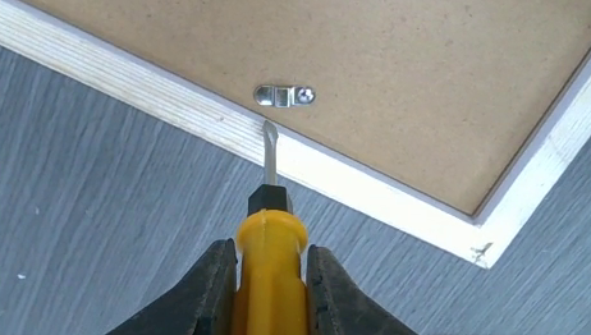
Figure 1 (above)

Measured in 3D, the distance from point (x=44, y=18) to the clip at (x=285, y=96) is 93 mm.
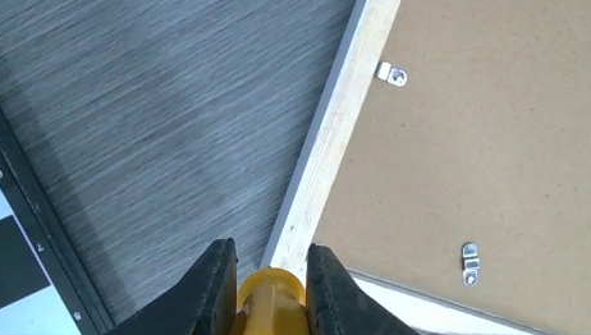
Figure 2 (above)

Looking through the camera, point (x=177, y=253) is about 265 mm away.
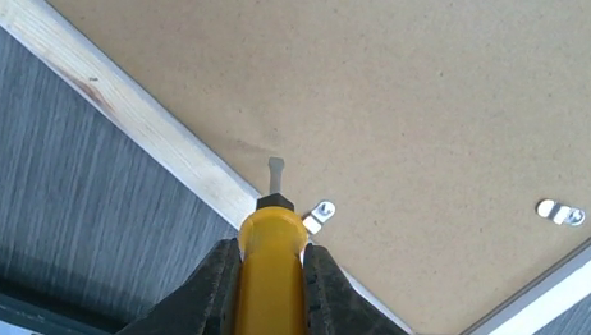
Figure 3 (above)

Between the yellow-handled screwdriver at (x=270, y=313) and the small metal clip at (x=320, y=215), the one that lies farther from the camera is the small metal clip.
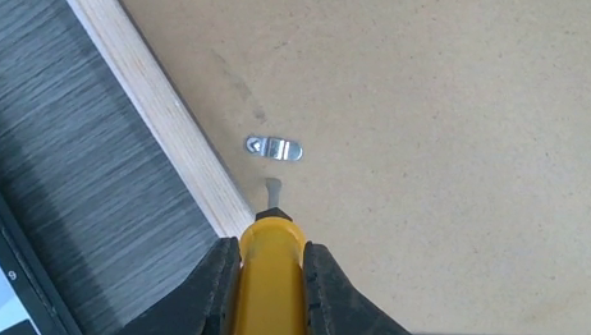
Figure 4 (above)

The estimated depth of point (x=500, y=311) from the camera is 237 mm.
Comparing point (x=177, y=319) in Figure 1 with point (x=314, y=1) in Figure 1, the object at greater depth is point (x=314, y=1) in Figure 1.
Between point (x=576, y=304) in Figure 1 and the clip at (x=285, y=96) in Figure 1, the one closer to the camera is the clip at (x=285, y=96) in Figure 1.
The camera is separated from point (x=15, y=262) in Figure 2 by 232 mm.
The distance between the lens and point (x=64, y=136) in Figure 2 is 250 mm.
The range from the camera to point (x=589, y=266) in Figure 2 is 296 mm.
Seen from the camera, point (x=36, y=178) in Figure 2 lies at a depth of 232 mm.
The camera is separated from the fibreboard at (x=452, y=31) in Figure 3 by 213 mm.
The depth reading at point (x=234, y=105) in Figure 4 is 218 mm.
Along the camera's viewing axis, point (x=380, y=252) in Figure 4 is 230 mm out.
